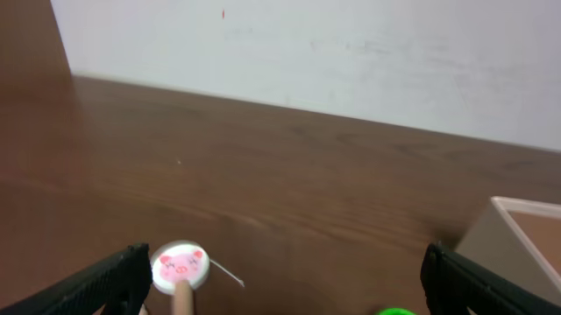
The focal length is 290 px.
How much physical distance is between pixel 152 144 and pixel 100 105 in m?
0.184

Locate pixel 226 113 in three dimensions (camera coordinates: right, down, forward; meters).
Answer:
(-0.111, -0.088, 0.560)

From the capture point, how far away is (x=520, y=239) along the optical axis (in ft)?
0.689

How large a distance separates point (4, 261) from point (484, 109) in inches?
29.39

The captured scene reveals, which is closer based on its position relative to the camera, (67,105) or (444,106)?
(67,105)

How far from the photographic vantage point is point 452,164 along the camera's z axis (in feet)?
1.615

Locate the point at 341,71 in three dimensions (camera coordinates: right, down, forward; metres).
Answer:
(0.115, -0.172, 0.562)

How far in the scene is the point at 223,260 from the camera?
0.280 metres

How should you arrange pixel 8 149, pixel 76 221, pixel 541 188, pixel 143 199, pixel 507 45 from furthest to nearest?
pixel 507 45
pixel 541 188
pixel 8 149
pixel 143 199
pixel 76 221

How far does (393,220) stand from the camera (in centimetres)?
35.5

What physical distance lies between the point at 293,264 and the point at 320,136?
0.926ft

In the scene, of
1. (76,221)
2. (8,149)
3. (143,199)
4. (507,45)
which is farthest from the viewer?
(507,45)

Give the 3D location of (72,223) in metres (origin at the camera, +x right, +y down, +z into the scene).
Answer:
(-0.220, 0.068, 0.294)

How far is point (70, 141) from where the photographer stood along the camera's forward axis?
0.418m

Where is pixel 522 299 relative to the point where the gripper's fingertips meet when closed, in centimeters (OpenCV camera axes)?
(5.3, -0.3, -3.4)

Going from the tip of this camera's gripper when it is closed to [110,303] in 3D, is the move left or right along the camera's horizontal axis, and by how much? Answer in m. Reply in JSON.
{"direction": "left", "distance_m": 0.050}

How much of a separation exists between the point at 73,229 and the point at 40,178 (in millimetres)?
111

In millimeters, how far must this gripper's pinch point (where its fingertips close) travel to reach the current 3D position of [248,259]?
203

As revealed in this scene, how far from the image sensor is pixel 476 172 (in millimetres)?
479

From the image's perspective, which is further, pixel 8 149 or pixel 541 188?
pixel 541 188

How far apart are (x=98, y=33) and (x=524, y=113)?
0.878m

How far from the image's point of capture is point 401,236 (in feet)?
1.098

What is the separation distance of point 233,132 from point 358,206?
250 mm

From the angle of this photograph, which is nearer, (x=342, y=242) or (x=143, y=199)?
(x=342, y=242)

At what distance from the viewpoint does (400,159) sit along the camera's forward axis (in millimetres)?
486

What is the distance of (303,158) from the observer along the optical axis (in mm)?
453

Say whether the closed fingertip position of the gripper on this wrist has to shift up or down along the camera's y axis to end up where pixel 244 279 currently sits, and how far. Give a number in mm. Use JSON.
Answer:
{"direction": "down", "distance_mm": 80}
